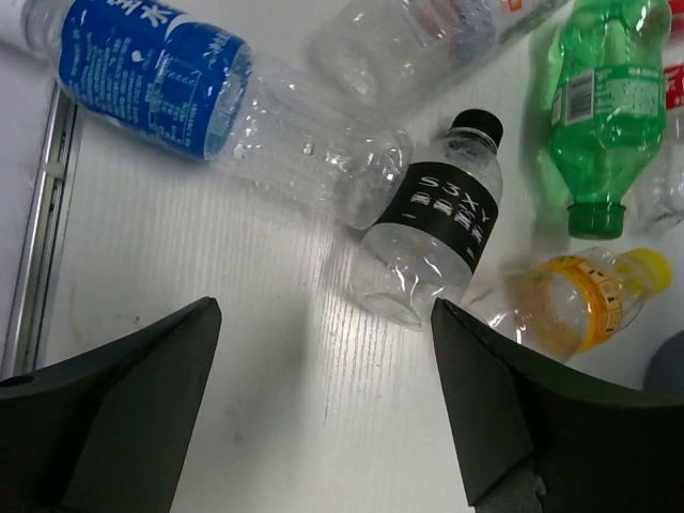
The depth of the blue-label bottle at pixel x=150, y=70 is 18.1 centimeters.
Along the camera's viewing axis, the spot at x=263, y=122 is 21.6 centimeters out.
In terms of distance to the camera, between the spot at x=574, y=186 and the spot at x=216, y=55 the larger belongs to the spot at x=574, y=186.
